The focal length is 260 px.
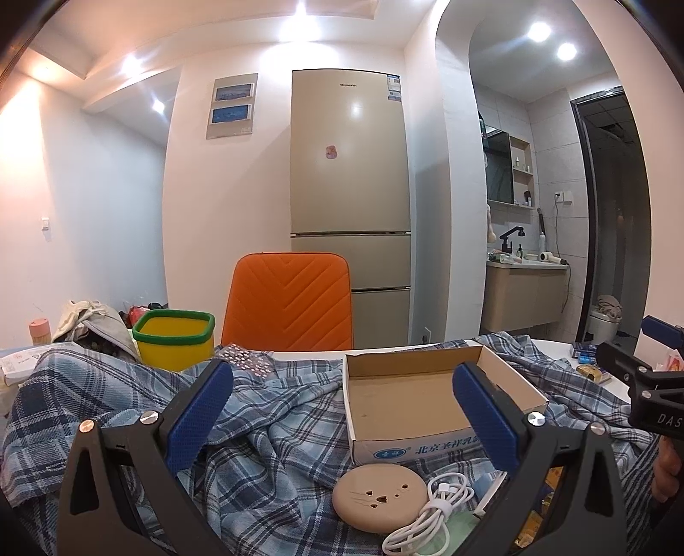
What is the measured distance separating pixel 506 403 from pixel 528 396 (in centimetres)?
28.6

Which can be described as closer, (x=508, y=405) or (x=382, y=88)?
(x=508, y=405)

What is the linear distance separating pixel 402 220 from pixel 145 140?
336.2 cm

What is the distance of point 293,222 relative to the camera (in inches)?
41.50

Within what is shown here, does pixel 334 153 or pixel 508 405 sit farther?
pixel 334 153

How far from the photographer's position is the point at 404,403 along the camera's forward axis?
1.055ft

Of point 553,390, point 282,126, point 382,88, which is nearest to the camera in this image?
point 553,390

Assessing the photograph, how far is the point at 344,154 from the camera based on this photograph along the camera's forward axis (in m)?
1.02

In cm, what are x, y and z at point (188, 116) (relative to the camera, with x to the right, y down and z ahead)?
(-105.7, -117.3, 130.9)

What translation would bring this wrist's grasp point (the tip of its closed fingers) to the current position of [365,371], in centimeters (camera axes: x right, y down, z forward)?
(3.9, 9.8, 26.1)

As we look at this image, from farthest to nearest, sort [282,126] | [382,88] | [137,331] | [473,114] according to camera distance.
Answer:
[282,126]
[473,114]
[382,88]
[137,331]

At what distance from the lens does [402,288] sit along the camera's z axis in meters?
1.17

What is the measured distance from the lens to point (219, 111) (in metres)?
1.33

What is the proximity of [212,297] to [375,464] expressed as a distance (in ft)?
5.34

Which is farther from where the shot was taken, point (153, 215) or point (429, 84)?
point (153, 215)

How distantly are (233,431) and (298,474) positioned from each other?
0.247ft

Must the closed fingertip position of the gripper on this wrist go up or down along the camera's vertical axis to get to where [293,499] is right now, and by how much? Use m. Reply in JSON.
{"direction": "down", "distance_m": 0.142}

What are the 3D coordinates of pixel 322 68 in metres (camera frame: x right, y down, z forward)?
(-0.088, -1.024, 0.926)

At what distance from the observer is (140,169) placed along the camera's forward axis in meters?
2.29

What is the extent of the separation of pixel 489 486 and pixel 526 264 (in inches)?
60.28

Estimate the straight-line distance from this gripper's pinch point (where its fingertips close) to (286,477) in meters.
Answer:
0.15

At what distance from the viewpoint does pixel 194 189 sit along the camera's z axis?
56.12 inches

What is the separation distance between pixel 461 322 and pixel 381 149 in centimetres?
97.3

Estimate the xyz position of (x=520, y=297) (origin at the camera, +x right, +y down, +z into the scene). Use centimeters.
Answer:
(108.7, 7.0, 132.5)

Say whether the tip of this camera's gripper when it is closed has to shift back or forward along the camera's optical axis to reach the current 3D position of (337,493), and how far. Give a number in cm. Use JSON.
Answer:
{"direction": "forward", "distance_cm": 3.5}

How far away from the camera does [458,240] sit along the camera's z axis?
1.23 m

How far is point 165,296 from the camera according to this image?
2874 mm
